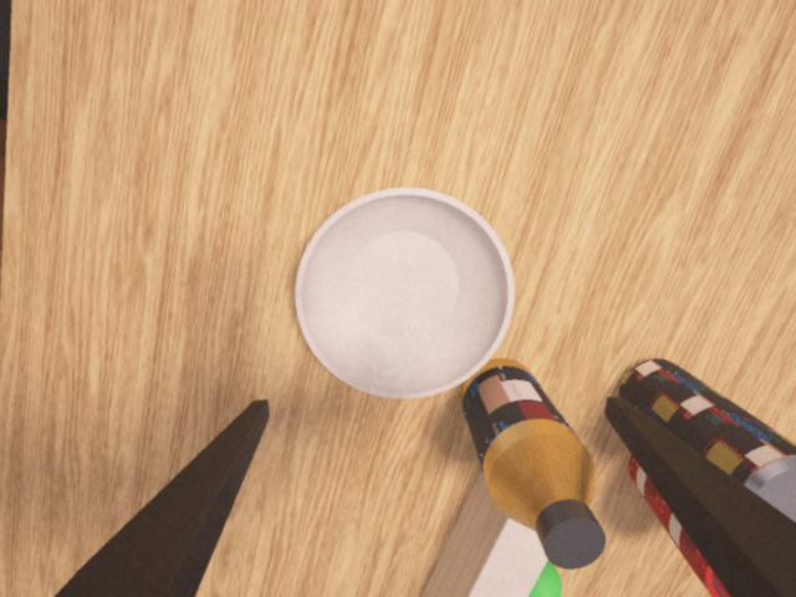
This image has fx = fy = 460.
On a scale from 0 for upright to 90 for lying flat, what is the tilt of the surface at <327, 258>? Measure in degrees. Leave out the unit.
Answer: 44
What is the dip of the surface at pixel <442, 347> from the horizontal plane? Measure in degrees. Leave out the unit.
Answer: 38
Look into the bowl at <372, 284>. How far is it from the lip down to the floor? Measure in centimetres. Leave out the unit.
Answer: 3
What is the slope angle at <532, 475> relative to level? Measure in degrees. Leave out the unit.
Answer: 59
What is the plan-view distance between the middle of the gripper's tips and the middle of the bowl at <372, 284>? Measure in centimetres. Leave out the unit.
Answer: 2
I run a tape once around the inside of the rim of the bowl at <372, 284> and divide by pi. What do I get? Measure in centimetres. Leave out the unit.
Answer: 14
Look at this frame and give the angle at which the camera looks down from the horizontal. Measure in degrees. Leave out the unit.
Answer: 74
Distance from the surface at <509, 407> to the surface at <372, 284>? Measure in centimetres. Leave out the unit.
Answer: 13
